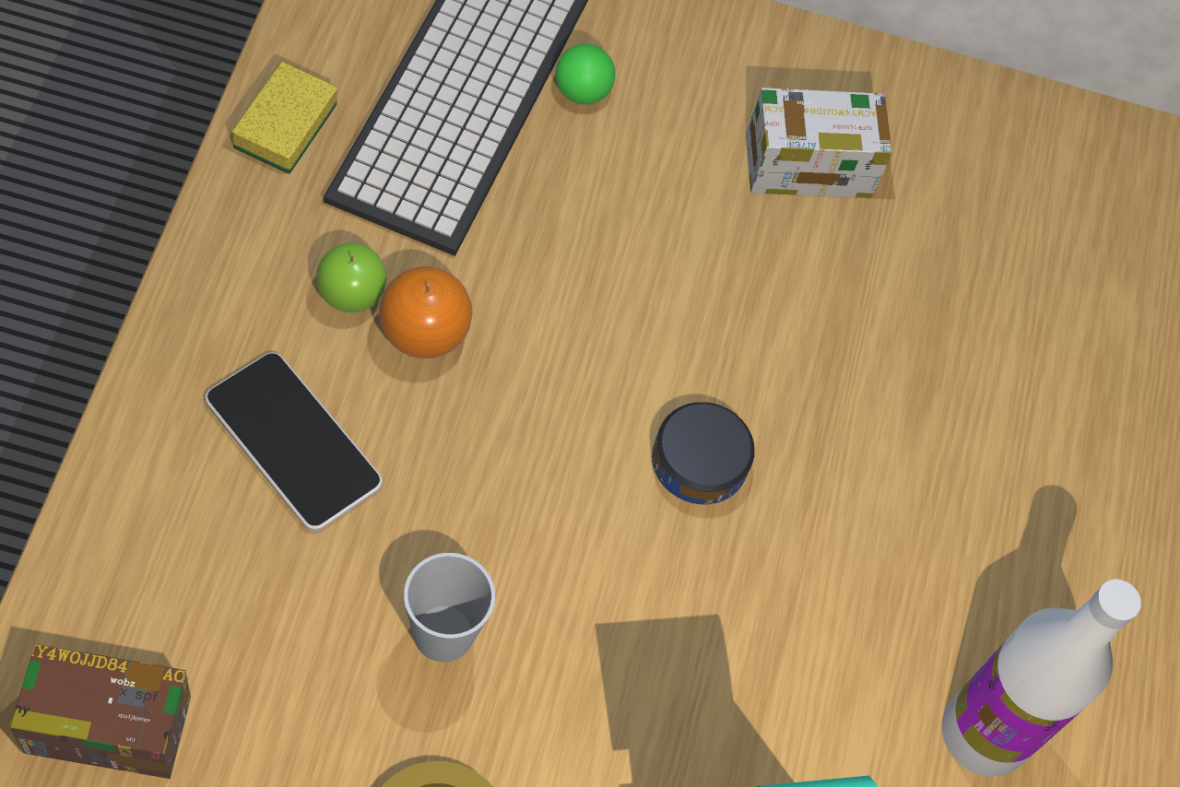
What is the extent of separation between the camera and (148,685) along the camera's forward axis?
144.4cm

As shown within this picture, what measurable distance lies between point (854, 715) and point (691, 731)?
13.7 centimetres

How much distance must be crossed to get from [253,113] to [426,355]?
0.293m

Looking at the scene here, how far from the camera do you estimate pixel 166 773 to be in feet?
4.816

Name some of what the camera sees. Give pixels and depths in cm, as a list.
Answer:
- sponge [284,117]: 174.1 cm
- keyboard [452,116]: 177.7 cm

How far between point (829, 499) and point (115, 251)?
3.881 feet

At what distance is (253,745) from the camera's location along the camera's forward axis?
1.501 meters

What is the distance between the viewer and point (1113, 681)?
1.615 meters

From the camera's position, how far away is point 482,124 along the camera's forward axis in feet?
5.831

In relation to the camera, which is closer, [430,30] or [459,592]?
[459,592]

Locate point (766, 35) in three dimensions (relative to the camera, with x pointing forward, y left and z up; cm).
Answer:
(188.8, -17.4, 35.3)

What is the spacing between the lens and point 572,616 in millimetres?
1583

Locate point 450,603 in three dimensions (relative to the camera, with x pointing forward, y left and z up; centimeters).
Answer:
(156.4, 11.4, -17.1)

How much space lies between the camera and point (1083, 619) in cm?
134.1

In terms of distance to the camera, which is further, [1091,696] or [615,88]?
[615,88]

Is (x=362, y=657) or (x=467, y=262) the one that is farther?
(x=467, y=262)

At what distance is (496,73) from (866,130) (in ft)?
1.150

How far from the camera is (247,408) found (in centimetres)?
162.4
